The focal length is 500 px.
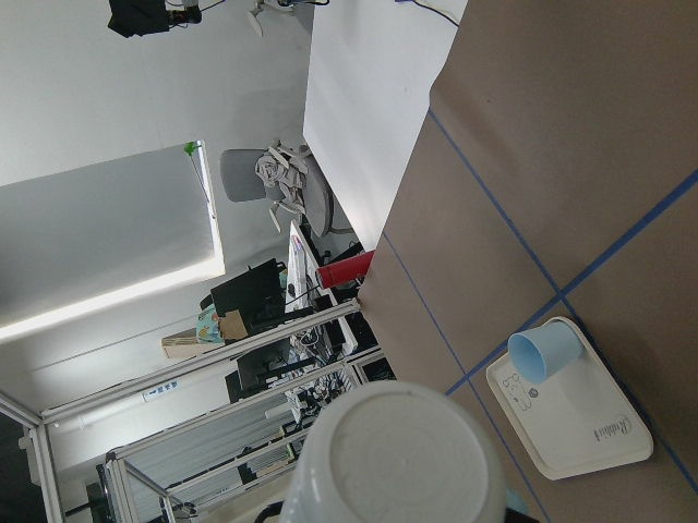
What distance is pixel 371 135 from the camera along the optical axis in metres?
1.379

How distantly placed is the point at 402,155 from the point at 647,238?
0.743m

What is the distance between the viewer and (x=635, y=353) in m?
0.655

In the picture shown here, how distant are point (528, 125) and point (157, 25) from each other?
930mm

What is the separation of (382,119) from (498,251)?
1.924 ft

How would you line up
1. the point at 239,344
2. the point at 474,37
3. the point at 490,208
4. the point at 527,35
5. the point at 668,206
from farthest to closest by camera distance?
the point at 239,344, the point at 490,208, the point at 474,37, the point at 527,35, the point at 668,206

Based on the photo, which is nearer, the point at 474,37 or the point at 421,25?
the point at 474,37

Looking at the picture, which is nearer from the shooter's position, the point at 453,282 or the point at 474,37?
the point at 474,37

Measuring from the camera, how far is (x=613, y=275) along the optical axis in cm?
64.9

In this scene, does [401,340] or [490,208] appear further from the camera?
[401,340]

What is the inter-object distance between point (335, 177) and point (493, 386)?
37.72 inches

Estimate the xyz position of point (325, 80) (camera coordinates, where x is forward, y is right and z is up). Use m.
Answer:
(1.538, -0.076, 0.549)

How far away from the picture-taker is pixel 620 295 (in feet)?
2.125

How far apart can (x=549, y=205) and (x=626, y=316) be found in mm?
180

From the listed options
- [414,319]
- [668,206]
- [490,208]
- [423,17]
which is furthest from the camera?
[414,319]

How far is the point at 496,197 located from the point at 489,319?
0.250 meters

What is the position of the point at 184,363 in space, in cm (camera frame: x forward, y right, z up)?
(143.0, -46.9, -29.4)

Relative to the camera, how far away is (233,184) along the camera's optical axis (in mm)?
3139

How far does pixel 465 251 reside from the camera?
0.946 metres

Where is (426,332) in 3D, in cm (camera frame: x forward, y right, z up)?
(120.3, 18.3, -17.5)

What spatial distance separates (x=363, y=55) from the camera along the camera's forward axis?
1279mm

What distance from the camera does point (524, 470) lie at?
994 mm

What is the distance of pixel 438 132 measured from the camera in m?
0.904
